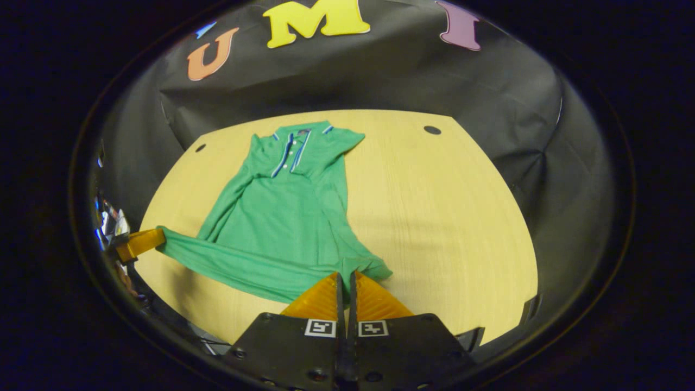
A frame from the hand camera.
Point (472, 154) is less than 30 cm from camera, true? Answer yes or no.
No
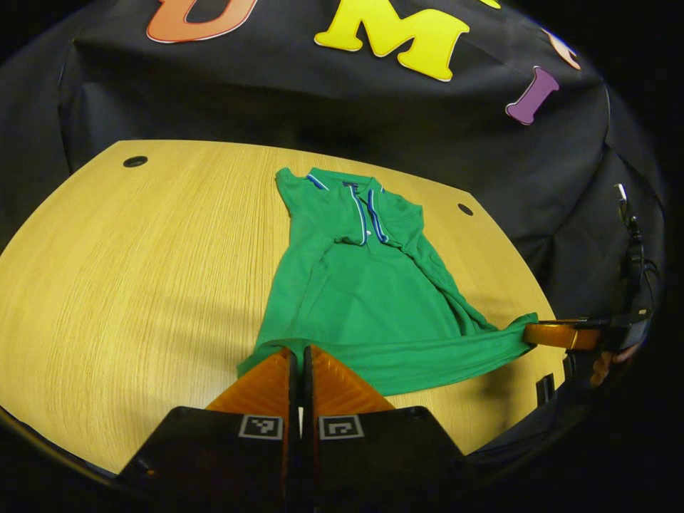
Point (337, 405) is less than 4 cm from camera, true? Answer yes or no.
No
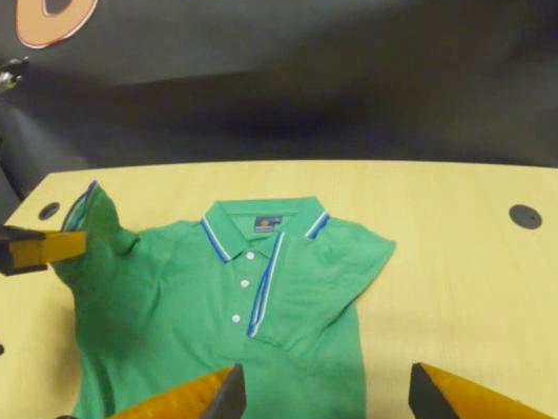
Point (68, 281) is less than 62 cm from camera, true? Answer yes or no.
Yes
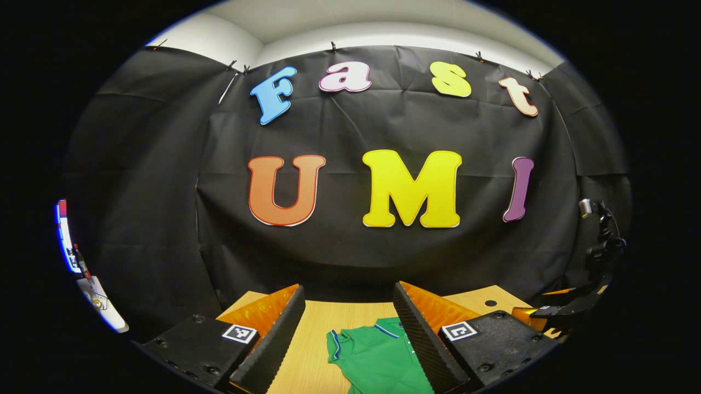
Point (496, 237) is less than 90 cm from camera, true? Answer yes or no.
Yes
